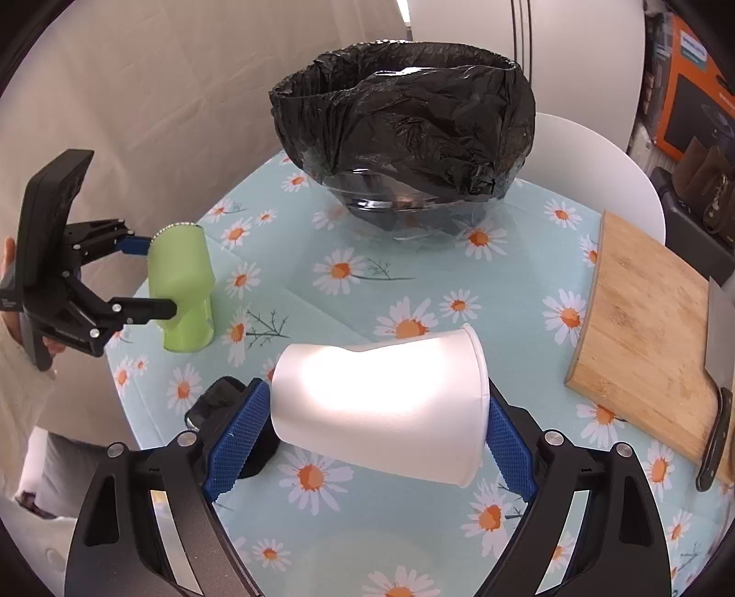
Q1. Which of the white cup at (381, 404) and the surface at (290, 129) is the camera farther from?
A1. surface at (290, 129)

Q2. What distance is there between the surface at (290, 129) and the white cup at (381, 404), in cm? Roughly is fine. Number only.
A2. 23

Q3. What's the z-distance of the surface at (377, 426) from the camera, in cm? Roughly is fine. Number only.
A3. 10

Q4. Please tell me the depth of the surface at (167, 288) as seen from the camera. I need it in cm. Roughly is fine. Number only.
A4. 18

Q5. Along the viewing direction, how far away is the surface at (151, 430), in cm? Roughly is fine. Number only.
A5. 25

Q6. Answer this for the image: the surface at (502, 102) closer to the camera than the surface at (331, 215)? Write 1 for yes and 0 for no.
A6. 1

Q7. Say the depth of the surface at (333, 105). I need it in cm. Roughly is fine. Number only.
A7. 15

